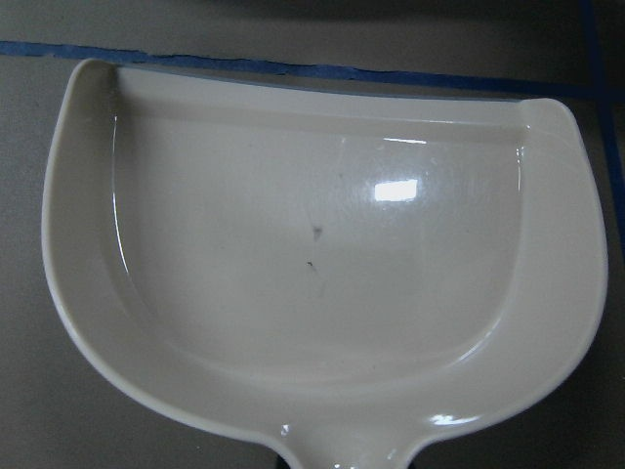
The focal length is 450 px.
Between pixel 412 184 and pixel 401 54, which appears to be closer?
pixel 412 184

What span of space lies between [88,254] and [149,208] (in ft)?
0.13

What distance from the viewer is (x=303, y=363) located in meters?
0.23

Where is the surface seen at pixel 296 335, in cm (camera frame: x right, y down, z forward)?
(-0.8, 5.0, 23.2)

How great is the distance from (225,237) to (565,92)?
0.803ft

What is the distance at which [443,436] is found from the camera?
7.40 inches

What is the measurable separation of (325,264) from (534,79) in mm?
196

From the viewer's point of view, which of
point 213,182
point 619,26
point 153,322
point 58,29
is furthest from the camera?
point 619,26

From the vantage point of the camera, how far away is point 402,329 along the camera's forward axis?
236 mm

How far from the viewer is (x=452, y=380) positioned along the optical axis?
219 millimetres

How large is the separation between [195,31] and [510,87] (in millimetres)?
208

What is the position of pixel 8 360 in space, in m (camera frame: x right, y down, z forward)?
(-0.155, 0.062, 0.230)

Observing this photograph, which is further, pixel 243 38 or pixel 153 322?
pixel 243 38

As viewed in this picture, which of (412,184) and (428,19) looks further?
(428,19)

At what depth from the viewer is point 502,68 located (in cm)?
30.4

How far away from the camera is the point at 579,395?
0.25 metres

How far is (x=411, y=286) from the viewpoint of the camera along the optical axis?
24.1 cm

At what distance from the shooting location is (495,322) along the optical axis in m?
0.24

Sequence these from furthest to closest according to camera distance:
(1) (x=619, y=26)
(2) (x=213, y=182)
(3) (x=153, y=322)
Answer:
(1) (x=619, y=26)
(2) (x=213, y=182)
(3) (x=153, y=322)

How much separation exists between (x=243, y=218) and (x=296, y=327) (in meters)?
0.07

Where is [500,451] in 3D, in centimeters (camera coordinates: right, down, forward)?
(10.0, 11.4, 24.1)

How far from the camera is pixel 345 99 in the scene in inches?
10.34

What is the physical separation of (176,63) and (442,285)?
0.21 metres
